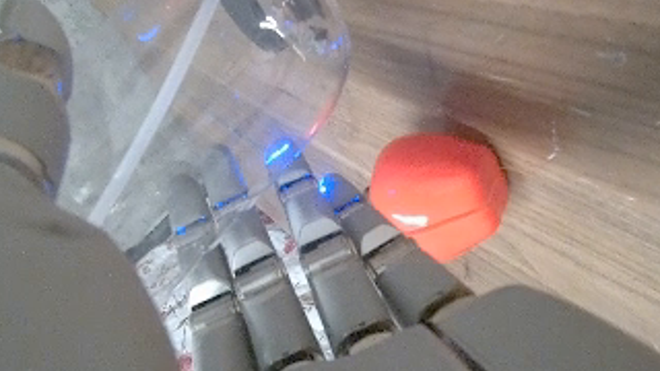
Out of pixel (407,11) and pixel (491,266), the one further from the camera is pixel (491,266).
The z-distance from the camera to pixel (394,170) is 21.7cm.
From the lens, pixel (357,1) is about 22.3cm away.
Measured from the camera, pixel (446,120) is 22.9cm away.
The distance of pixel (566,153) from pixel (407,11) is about 8.0cm.
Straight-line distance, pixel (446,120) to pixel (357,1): 6.4cm.
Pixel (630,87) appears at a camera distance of 15.1cm.
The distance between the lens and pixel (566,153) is 18.6cm.
